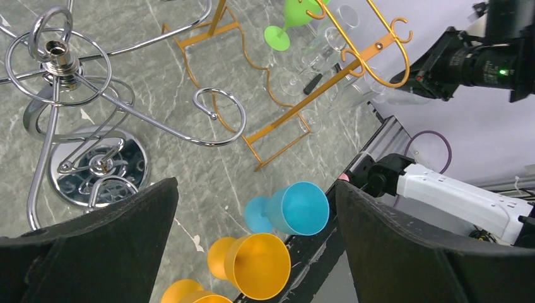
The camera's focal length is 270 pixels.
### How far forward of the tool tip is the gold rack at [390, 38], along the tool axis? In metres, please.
around 0.242 m

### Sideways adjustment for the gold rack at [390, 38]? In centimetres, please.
right by 15.7 cm

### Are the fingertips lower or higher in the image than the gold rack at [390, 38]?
lower

